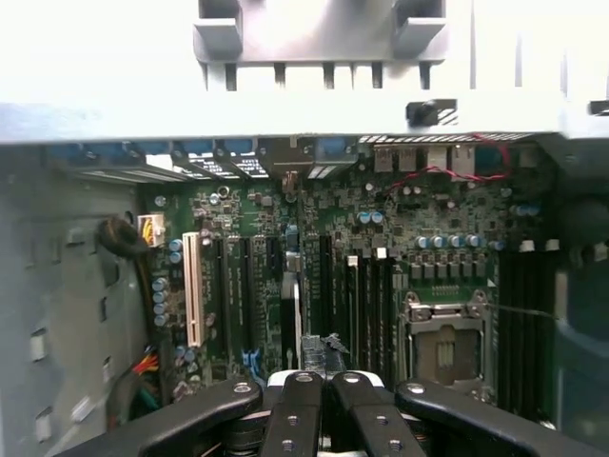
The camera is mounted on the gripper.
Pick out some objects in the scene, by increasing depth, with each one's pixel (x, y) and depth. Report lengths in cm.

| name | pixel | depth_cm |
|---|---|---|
| white expansion slot | [191, 241] | 27.7 |
| red wire | [502, 148] | 28.1 |
| blue capacitor | [176, 245] | 28.3 |
| blue capacitor | [158, 297] | 28.5 |
| blue capacitor | [159, 284] | 28.5 |
| blue capacitor | [159, 320] | 28.5 |
| black RAM slot | [219, 249] | 28.6 |
| blue capacitor | [377, 217] | 28.8 |
| blue capacitor | [439, 242] | 29.0 |
| blue capacitor | [421, 242] | 29.0 |
| blue capacitor | [473, 240] | 29.1 |
| blue capacitor | [454, 241] | 29.1 |
| black RAM slot | [246, 281] | 29.2 |
| black RAM slot | [326, 327] | 29.4 |

